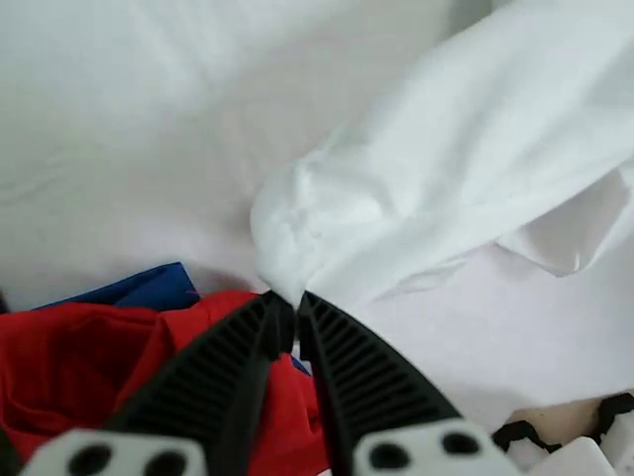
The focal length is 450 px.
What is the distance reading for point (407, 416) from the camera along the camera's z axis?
8.4cm

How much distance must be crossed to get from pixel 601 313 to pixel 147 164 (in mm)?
213

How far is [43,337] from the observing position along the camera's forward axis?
6.58 inches

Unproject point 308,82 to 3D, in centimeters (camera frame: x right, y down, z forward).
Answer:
(-0.3, -5.9, 16.9)

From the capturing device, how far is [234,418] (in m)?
0.086

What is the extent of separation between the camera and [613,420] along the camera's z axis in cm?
23.0

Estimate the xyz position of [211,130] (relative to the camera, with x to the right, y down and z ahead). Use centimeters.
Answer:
(-4.1, -4.3, 17.6)

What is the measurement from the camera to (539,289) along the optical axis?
203 millimetres

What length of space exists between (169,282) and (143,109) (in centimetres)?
7.1

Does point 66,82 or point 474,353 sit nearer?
point 66,82

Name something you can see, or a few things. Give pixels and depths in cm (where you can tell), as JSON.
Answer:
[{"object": "red shirt", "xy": [79, 357], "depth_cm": 17.8}, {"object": "blue shirt", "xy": [149, 289], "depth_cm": 18.8}, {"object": "white shirt", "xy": [416, 188]}]

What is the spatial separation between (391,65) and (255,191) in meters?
0.072

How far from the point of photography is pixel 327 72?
168 millimetres

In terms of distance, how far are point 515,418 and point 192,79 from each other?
225 mm

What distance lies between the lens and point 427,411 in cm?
8.6

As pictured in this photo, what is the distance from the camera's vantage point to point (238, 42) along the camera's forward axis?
0.164 m

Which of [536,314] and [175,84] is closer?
[175,84]
